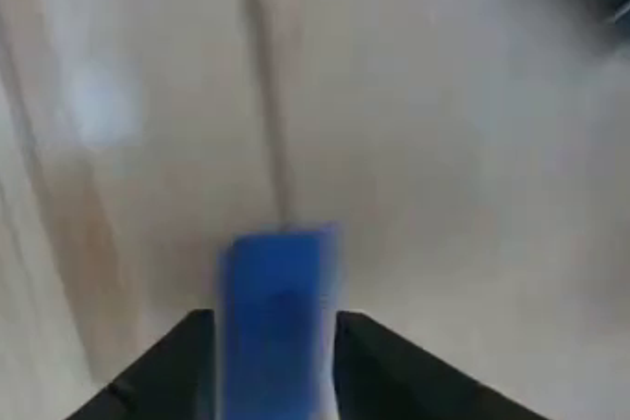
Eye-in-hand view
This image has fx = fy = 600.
Query: how far to the small blue block near 276,339 from the fingertips
[inches] Just the number.
Result: 0.3
